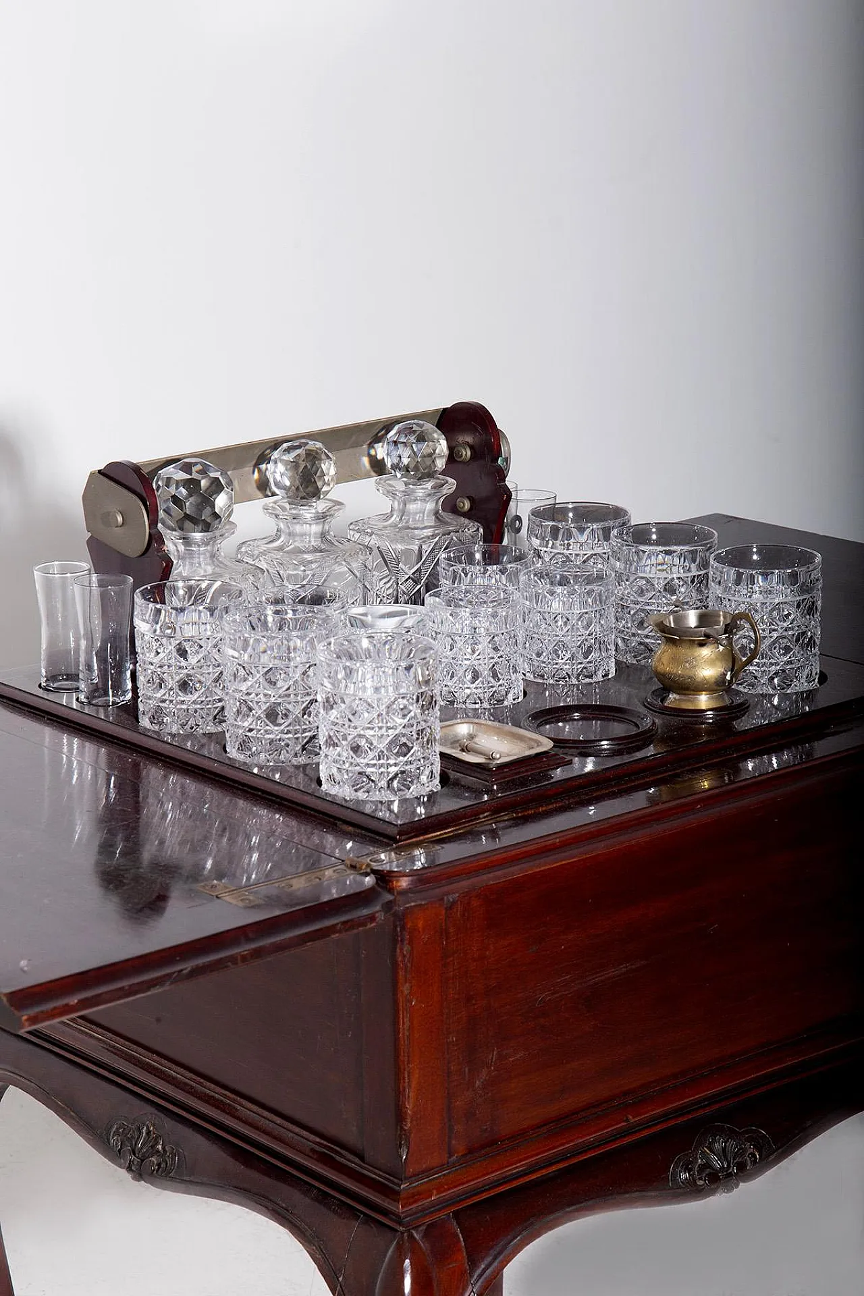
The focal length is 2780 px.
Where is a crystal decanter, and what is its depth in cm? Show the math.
Position in the image: (412, 516)
Edge pixels: (403, 603), (421, 421)
Size in pixels = sqrt((421 - 403)**2 + (603 - 421)**2) = 183 px
True size ~ 14.4 cm
Depth = focal length * true size / size in pixels = 2780 * 14.4 / 183 = 218.8 cm
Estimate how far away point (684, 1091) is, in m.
1.993
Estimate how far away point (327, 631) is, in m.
1.944
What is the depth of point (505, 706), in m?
2.043
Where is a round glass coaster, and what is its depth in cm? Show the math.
Position in the image: (595, 729)
Edge pixels: (528, 722), (655, 734)
Size in pixels = sqrt((655 - 528)**2 + (734 - 722)**2) = 128 px
True size ~ 9.1 cm
Depth = focal length * true size / size in pixels = 2780 * 9.1 / 128 = 197.6 cm
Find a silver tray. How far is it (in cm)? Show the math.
Position in the image: (490, 743)
Edge pixels: (441, 739), (551, 746)
Size in pixels = sqrt((551 - 441)**2 + (746 - 739)**2) = 110 px
True size ~ 7.8 cm
Depth = focal length * true size / size in pixels = 2780 * 7.8 / 110 = 197.1 cm
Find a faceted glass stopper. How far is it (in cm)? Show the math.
Position in the image: (193, 497)
Edge pixels: (156, 493), (233, 501)
Size in pixels = sqrt((233 - 156)**2 + (501 - 493)**2) = 77 px
True size ~ 5.9 cm
Depth = focal length * true size / size in pixels = 2780 * 5.9 / 77 = 213.0 cm
